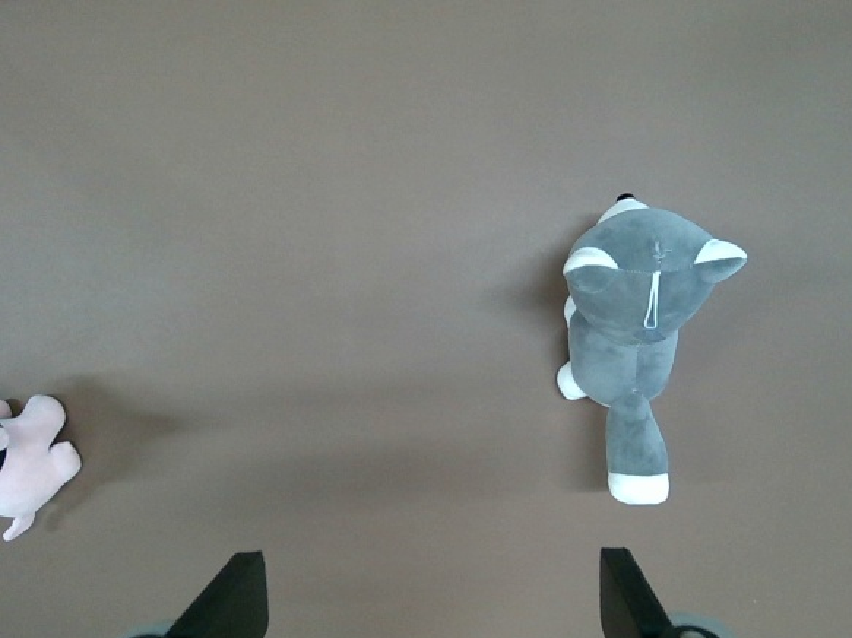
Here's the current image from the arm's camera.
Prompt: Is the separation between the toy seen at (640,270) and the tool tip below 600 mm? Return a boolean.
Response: True

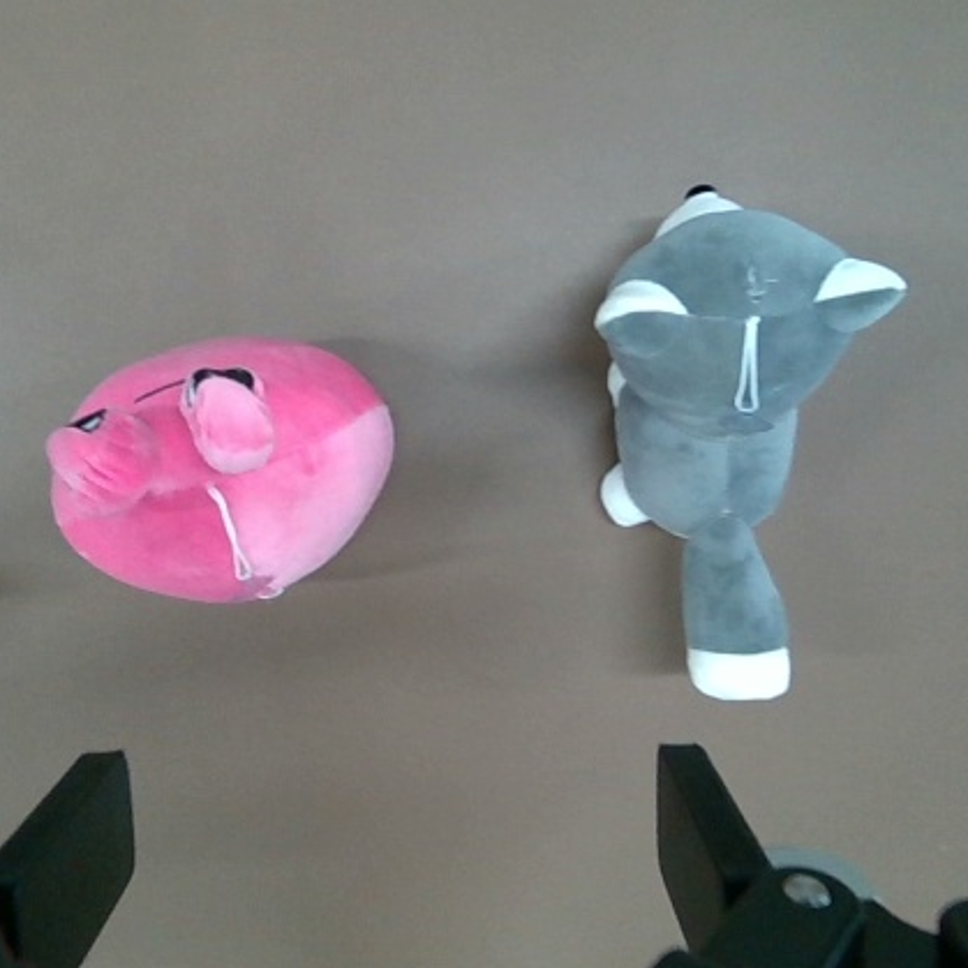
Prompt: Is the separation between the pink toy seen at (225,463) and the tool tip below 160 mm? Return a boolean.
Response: False

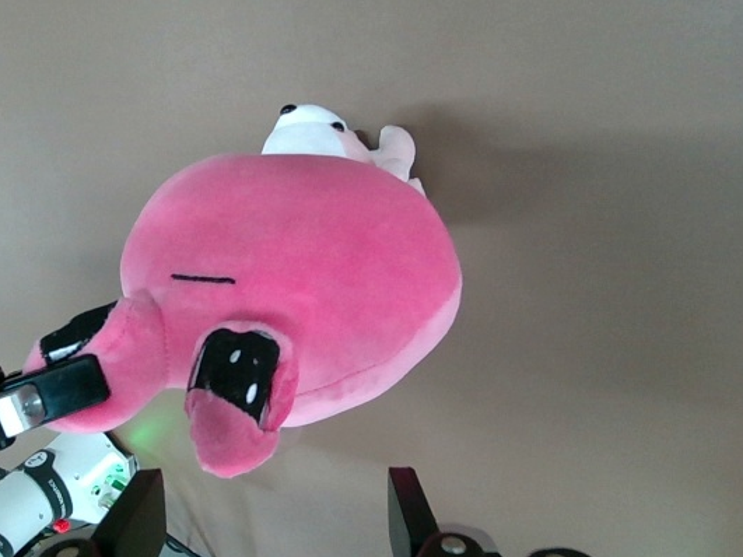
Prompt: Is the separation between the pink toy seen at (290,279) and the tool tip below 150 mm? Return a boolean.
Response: True

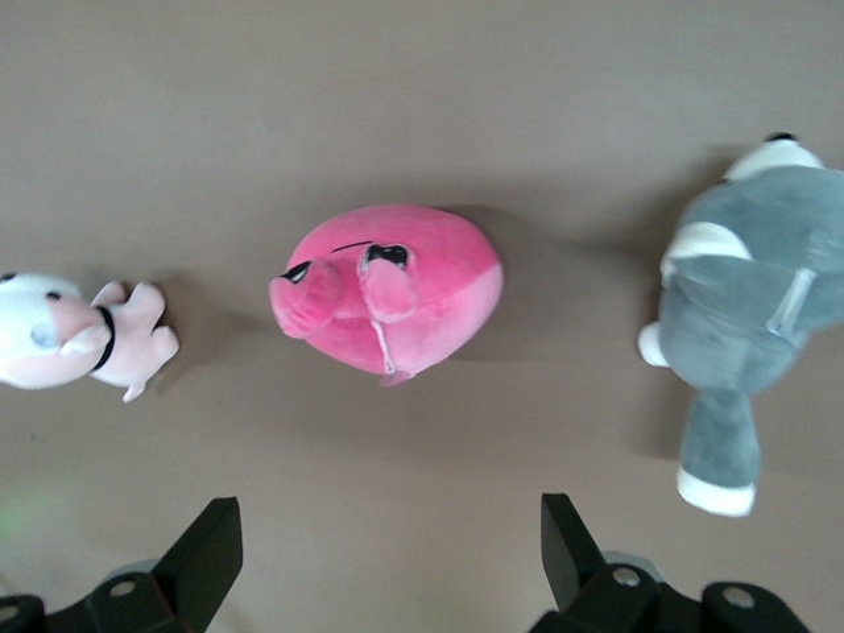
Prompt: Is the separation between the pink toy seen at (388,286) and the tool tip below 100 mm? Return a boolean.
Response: False

